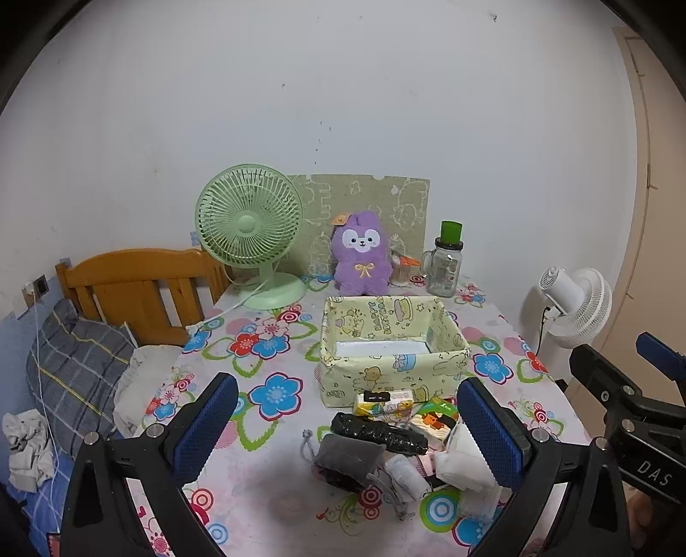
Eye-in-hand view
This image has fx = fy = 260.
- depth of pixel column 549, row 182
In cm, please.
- 61.2 cm
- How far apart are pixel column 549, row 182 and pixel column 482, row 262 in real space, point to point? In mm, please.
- 383 mm
